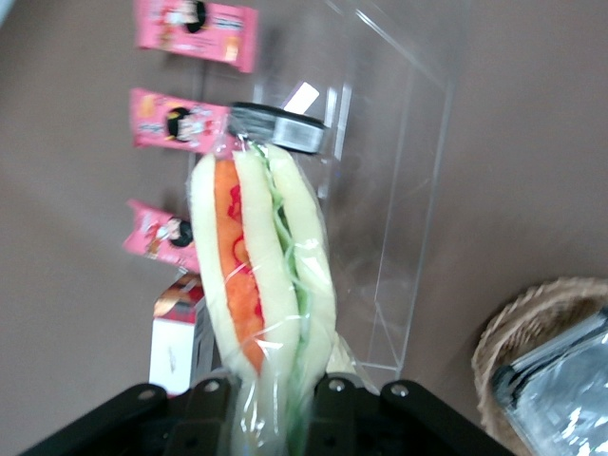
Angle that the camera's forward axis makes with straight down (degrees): 11
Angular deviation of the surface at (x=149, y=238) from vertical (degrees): 88
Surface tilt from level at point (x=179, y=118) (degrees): 1
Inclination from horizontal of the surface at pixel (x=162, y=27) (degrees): 8
